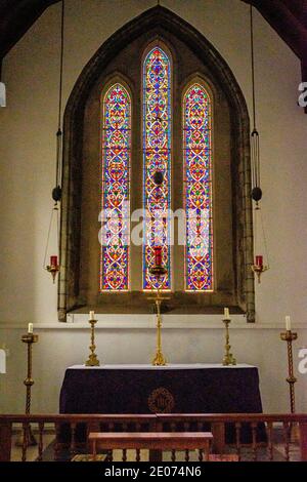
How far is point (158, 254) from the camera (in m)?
6.309
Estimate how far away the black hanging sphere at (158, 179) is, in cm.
754.7
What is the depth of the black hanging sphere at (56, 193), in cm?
721.1
